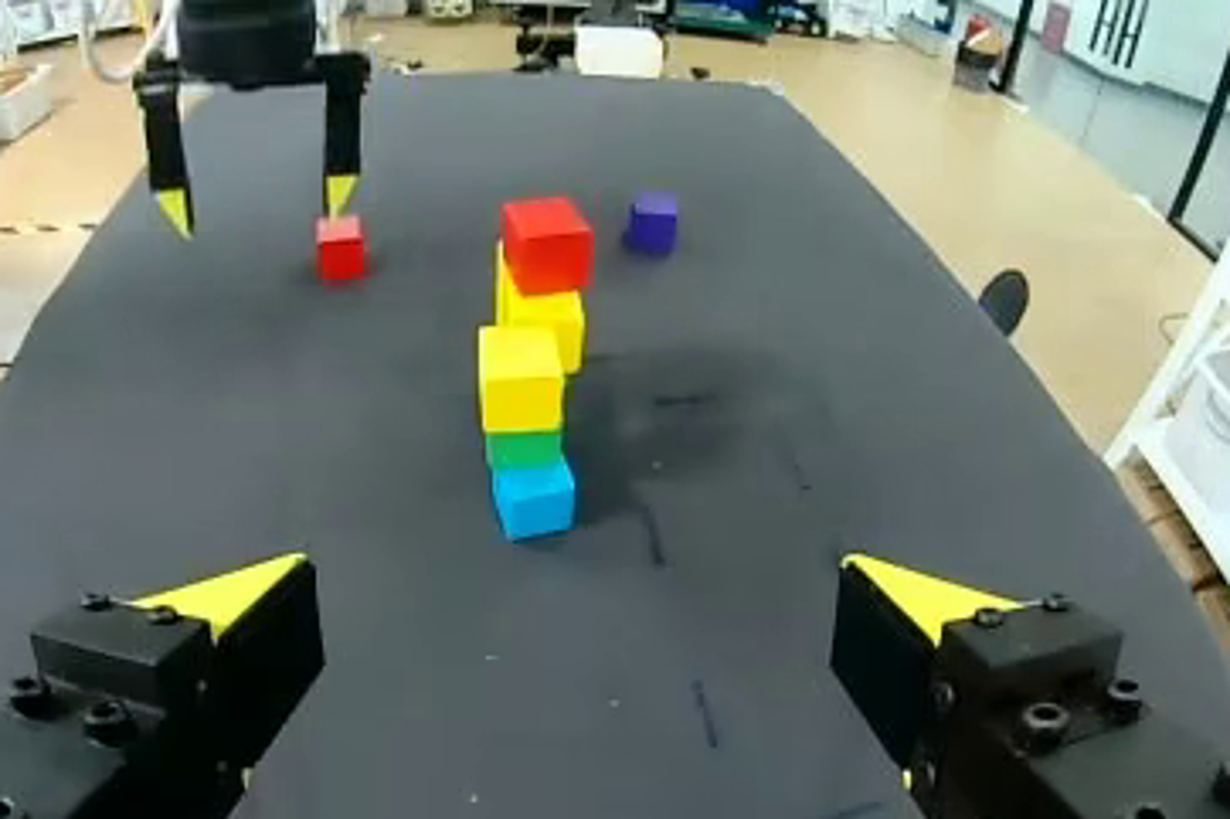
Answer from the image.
If they were matching objects, which would take up more pixels in this wrist-camera shot, the blue cube at pixel (x=531, y=494) or the purple cube at pixel (x=654, y=229)?
the blue cube

If objects in the photo were listed from top to bottom, which of the yellow cube at pixel (x=518, y=358) or the blue cube at pixel (x=531, y=494) would come later?
the blue cube

Would a stick that only spans the distance from the camera to the purple cube at pixel (x=654, y=229) be long enough to touch the blue cube at pixel (x=531, y=494) from the camera?
yes

